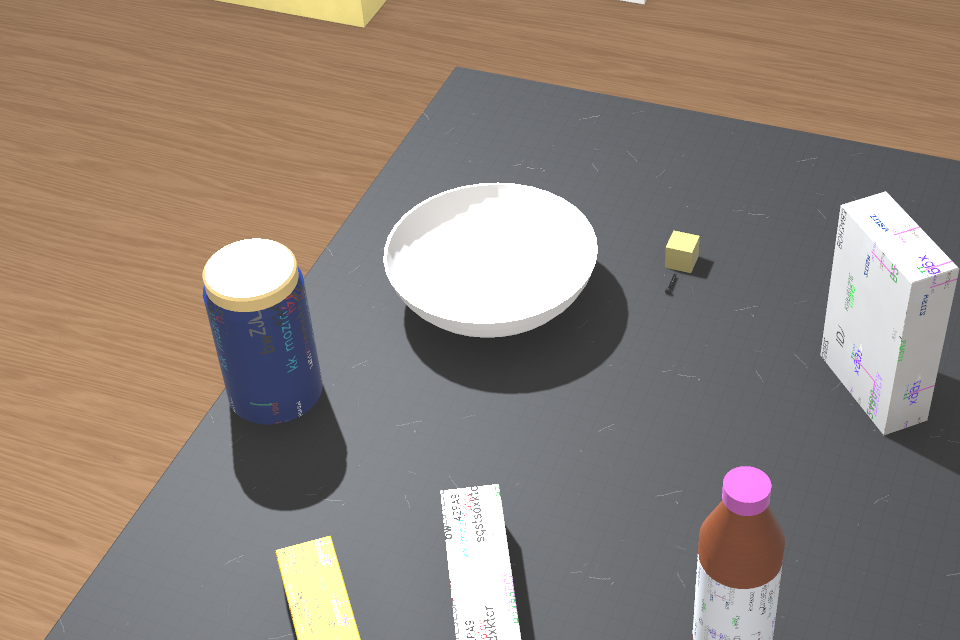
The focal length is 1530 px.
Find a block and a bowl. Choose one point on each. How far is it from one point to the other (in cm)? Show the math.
Block: pixel (682, 251), depth: about 136.2 cm
Bowl: pixel (490, 258), depth: about 139.7 cm
Gap in the image plane: about 17.0 cm
Depth gap = 139.7 - 136.2 = 3.5 cm
Total distance = sqrt(gap in the image plane^2 + depth gap^2) = sqrt(17.0^2 + 3.5^2) = 17.4 cm
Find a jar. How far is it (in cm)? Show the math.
Position in the image: (262, 331)
Opposite edges: (241, 240), (285, 421)
Span in the image = sqrt((285 - 241)^2 + (421 - 240)^2) = 186 px
True span: about 15.5 cm
Depth = focal length * true span / span in the image = 1530 * 15.5 / 186 = 127.5 cm
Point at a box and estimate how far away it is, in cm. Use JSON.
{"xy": [887, 311], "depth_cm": 115.7}
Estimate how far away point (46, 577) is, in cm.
236.1
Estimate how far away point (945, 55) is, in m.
3.230
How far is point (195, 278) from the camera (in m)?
2.849
